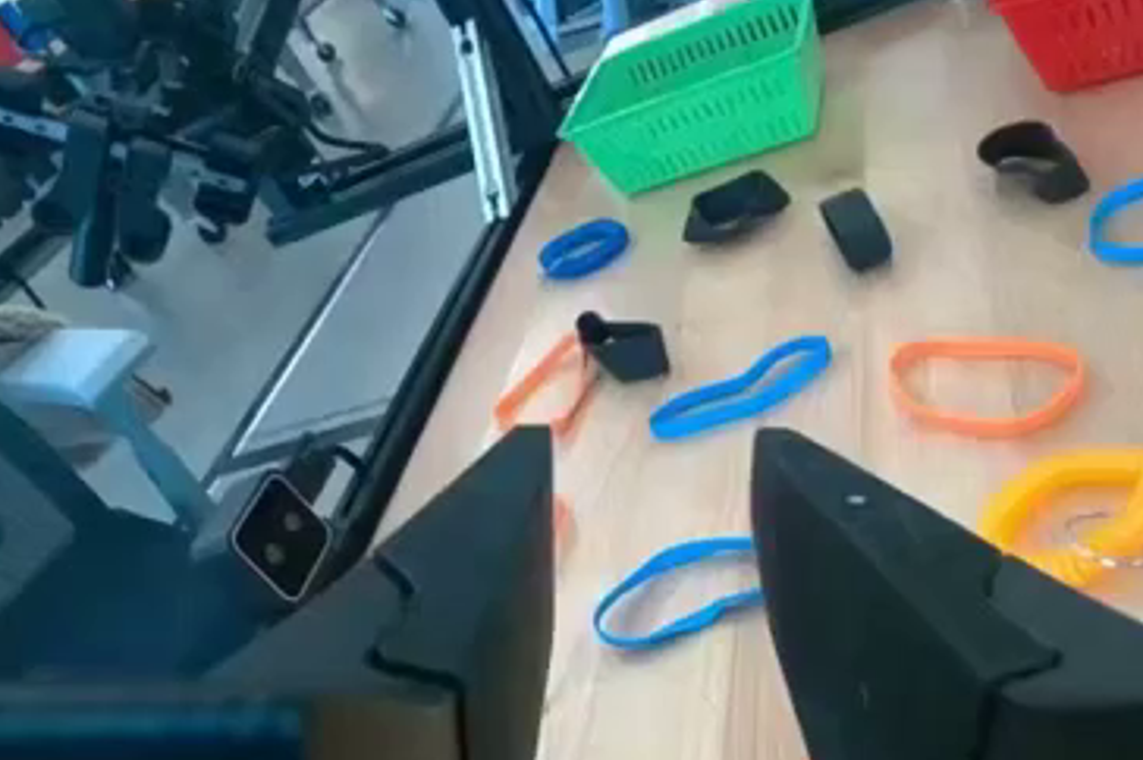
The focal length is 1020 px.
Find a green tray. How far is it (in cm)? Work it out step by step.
Position in the image: (704, 95)
Edge pixels: (578, 147), (817, 51)
Size in pixels = sqrt((817 - 578)**2 + (147 - 51)**2) = 258 px
Real size ~ 14.5 cm
Distance from the camera = focal length * real size / size in pixels = 1020 * 14.5 / 258 = 57.3 cm
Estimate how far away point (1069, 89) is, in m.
0.480
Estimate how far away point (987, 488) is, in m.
0.320
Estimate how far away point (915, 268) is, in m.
0.431
